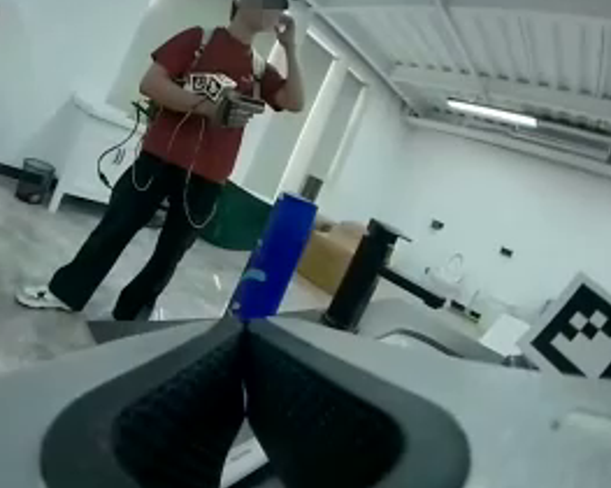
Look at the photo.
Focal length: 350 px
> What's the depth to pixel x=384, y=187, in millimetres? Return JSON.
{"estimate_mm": 6083}
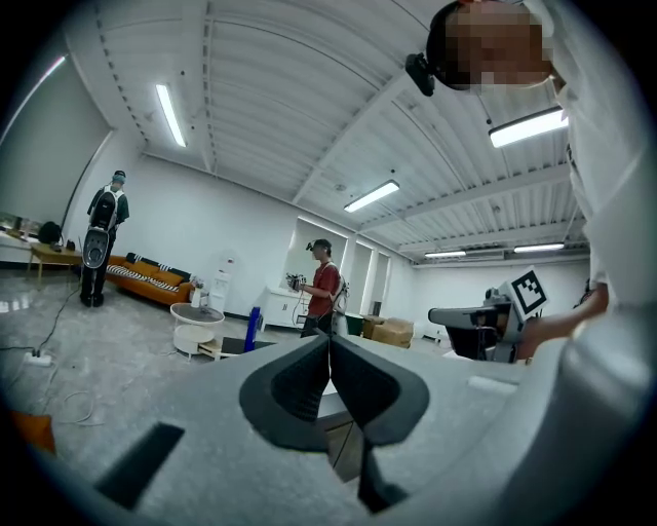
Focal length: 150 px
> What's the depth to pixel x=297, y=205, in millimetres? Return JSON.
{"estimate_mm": 3402}
